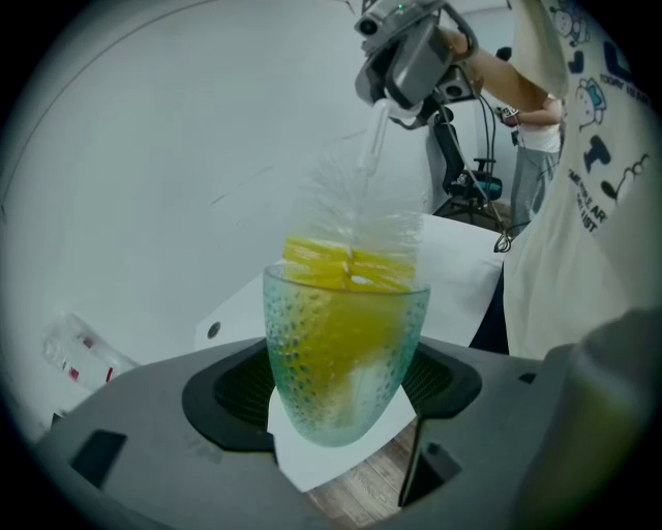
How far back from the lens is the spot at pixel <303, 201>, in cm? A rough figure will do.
75 centimetres
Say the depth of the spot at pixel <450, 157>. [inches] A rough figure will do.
45 inches
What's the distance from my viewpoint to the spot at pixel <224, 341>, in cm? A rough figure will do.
37 centimetres
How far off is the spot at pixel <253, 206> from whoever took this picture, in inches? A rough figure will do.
25 inches
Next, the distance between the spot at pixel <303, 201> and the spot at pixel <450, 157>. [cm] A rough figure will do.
154 centimetres
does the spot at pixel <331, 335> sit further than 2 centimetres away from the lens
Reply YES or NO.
YES
